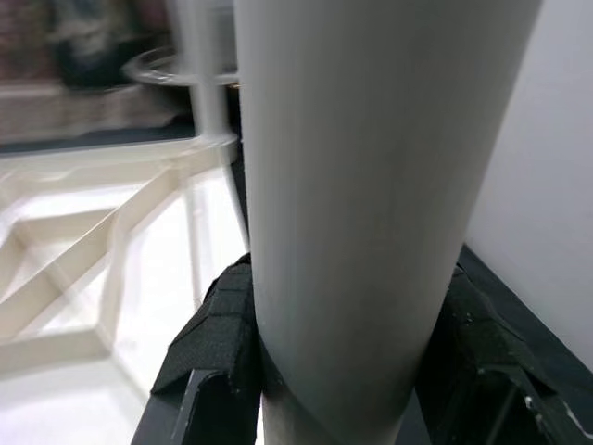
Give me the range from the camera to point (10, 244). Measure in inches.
About 14.5 inches.
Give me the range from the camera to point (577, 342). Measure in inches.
About 12.4 inches.
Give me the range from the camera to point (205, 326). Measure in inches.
About 2.6 inches.
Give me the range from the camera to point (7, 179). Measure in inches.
About 18.3 inches.
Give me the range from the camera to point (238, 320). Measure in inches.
About 2.6 inches.
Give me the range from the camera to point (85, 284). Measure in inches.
About 13.0 inches.
